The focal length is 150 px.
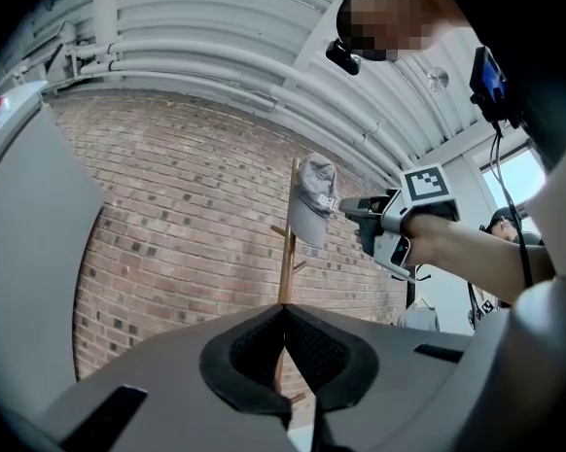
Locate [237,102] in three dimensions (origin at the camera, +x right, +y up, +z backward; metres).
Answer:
(-0.378, 1.052, -1.015)

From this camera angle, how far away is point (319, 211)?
0.345 m

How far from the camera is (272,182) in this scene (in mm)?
894

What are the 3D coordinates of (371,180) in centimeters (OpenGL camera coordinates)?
(106.1, 55.8, -157.1)

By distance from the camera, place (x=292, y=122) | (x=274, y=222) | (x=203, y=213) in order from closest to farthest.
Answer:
(x=203, y=213) < (x=274, y=222) < (x=292, y=122)

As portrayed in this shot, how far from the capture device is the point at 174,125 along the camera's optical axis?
2.387 feet

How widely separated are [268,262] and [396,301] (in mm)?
1293

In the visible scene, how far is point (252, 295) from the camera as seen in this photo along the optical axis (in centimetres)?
62.1

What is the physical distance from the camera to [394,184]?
159.8cm

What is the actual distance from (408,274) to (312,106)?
1.263 m

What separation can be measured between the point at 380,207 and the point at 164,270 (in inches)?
29.19

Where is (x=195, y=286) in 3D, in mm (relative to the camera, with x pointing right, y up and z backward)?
(-367, -251, -535)

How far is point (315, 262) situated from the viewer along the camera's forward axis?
82.6 centimetres

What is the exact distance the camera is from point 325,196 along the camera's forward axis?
34.8 cm

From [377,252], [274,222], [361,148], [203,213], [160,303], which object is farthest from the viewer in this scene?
[361,148]

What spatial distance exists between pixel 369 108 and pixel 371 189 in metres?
0.857

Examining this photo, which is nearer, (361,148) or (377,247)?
(377,247)

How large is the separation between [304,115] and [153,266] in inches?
57.01

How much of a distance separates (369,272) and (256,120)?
1512mm

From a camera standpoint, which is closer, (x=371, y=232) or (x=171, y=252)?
(x=371, y=232)

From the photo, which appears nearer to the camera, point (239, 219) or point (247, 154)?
point (239, 219)

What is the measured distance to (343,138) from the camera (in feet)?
4.012

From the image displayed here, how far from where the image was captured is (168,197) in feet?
1.965
